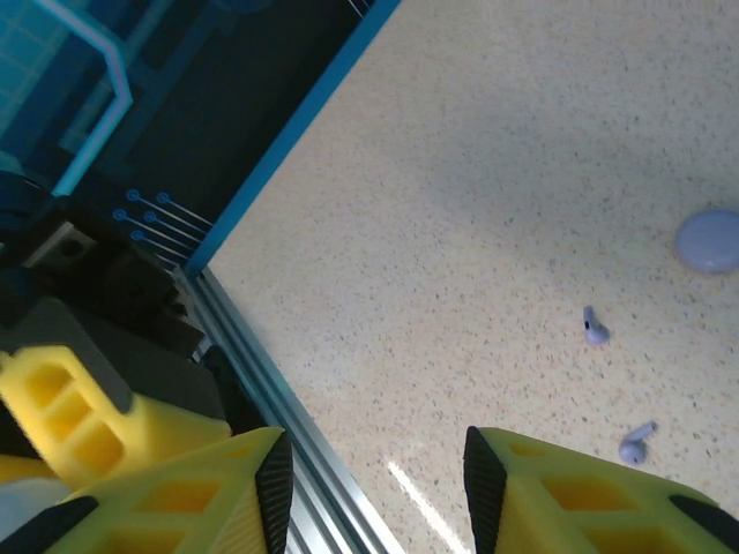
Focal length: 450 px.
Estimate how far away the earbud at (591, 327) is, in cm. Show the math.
True size ~ 2.6 cm
Edges: (583, 315), (602, 343)
Size in pixels = sqrt((602 - 583)**2 + (343 - 315)**2) = 34 px
Distance from the camera = focal length * true size / size in pixels = 450 * 2.6 / 34 = 34.4 cm
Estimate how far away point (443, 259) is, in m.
0.476
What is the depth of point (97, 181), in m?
0.646
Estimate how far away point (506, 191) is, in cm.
46.2
